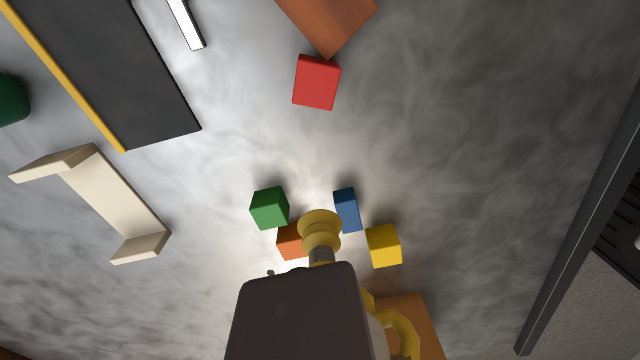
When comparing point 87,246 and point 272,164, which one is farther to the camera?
point 87,246

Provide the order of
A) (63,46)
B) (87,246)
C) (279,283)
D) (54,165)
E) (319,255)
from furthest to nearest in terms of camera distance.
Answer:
1. (87,246)
2. (54,165)
3. (63,46)
4. (319,255)
5. (279,283)

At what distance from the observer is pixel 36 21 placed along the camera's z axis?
0.215 metres

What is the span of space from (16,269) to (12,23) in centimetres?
42.3

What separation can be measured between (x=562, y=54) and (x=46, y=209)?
666 millimetres

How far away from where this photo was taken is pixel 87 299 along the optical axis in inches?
18.29

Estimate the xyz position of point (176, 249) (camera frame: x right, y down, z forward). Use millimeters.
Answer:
(-235, 114, 397)

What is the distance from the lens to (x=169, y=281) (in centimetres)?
44.4

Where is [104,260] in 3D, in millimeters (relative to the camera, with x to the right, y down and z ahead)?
(-359, 134, 404)

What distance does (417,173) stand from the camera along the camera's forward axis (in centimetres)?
33.2

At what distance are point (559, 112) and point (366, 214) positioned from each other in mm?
266

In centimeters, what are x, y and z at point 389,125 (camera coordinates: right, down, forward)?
(8.3, -6.5, 29.1)

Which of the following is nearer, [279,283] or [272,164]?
[279,283]

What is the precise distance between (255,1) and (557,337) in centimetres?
414.0

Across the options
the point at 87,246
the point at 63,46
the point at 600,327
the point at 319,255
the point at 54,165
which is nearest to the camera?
the point at 319,255

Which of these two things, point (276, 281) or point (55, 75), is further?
point (55, 75)

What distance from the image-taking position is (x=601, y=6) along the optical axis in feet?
0.760

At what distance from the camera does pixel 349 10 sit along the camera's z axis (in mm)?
204

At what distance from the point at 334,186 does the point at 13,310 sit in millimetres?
682

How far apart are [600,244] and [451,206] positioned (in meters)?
0.564

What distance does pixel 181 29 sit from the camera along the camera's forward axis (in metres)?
0.221

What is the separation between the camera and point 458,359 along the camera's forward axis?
293.9cm

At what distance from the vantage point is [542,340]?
2729 millimetres
